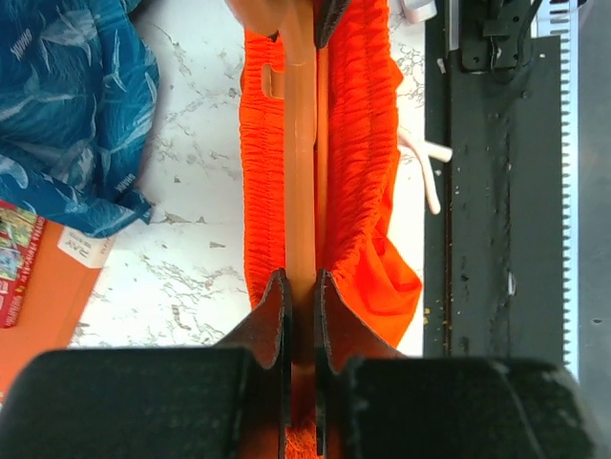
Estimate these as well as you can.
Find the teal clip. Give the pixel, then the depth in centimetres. I don't see a teal clip.
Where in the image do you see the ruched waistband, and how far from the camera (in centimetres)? (x=363, y=143), 19.1 centimeters
